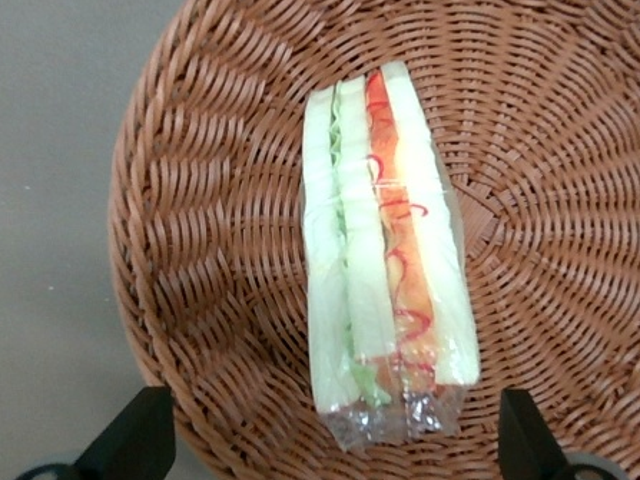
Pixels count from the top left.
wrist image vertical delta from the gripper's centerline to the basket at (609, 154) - 6.6 centimetres up
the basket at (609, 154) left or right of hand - Right
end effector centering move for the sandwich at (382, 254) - 1.3 centimetres to the right, 3.8 centimetres up
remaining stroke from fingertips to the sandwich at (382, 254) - 2.1 centimetres
